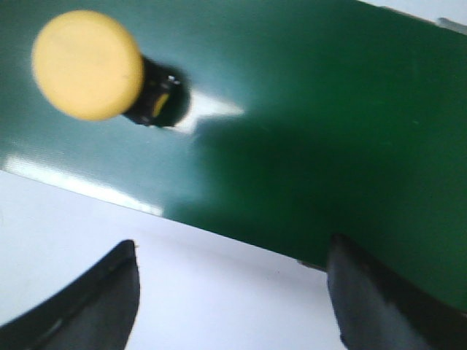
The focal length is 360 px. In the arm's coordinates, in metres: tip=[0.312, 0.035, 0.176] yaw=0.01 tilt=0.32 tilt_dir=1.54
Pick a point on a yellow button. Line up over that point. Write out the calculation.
Yellow button: at (86, 57)
Where the gripper would land: (236, 215)
Error right in the image ≈ -0.057 m
Error up in the image ≈ 0.075 m
Image right, in the arm's axes = (cos(yaw), sin(yaw)) = (cos(0.01), sin(0.01)) = (1.000, 0.010)
Image up, in the arm's axes = (-sin(yaw), cos(yaw)) = (-0.010, 1.000)
Move = error right · image right + error up · image up = -0.057 · (1.000, 0.010) + 0.075 · (-0.010, 1.000) = (-0.058, 0.074) m
Goal = tip + move = (0.312, 0.035) + (-0.058, 0.074) = (0.254, 0.109) m
Length of the move = √((-0.058)² + 0.074²) = 0.094 m
Lined up before the move (within 0.02 m)? 0.094 ≥ 0.02, so no
